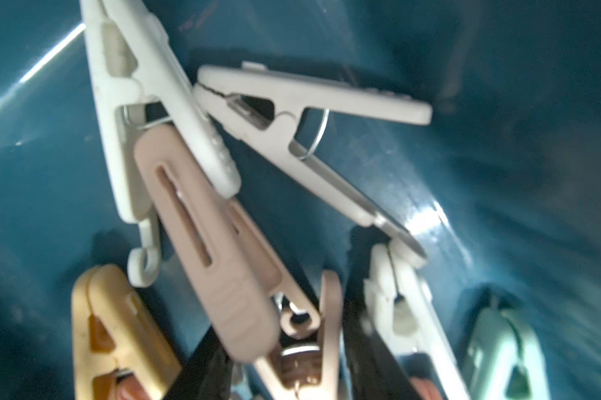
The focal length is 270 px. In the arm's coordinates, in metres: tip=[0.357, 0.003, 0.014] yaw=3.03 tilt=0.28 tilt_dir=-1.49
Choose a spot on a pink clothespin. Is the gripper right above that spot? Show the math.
Pink clothespin: pixel (302, 372)
Spot straight below the gripper: (284, 318)
Error right in the image ≈ 0.006 m
Error up in the image ≈ -0.011 m
Image right, in the arm's axes = (cos(yaw), sin(yaw)) = (cos(3.03), sin(3.03)) = (-0.994, 0.111)
Image up, in the arm's axes = (-sin(yaw), cos(yaw)) = (-0.111, -0.994)
Move = error right × image right + error up × image up = 0.006 × (-0.994, 0.111) + (-0.011) × (-0.111, -0.994) = (-0.005, 0.012) m
New position = tip + move = (0.357, 0.003) + (-0.005, 0.012) = (0.352, 0.015) m
Length of the move = √((-0.005)² + 0.012²) = 0.013 m
Lined up (within 0.02 m)? 0.013 < 0.02, so yes
